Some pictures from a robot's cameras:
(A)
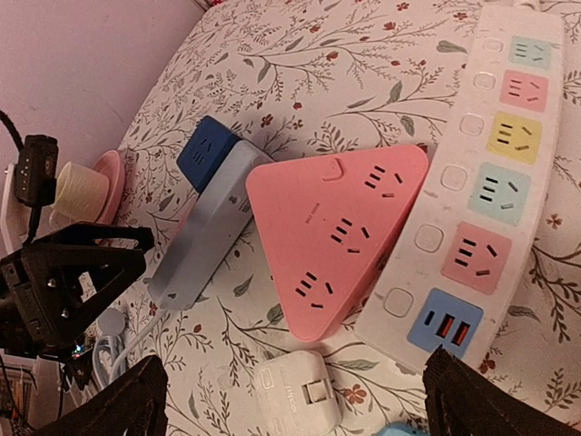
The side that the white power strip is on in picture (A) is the right.
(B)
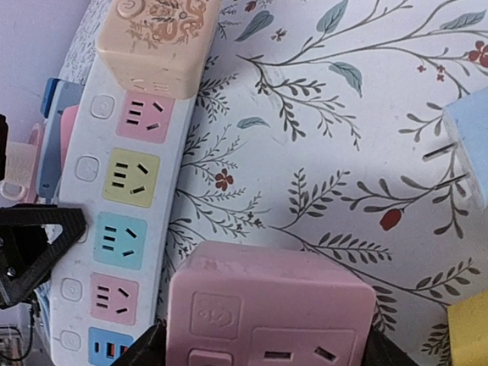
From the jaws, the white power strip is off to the left as seen in the photo.
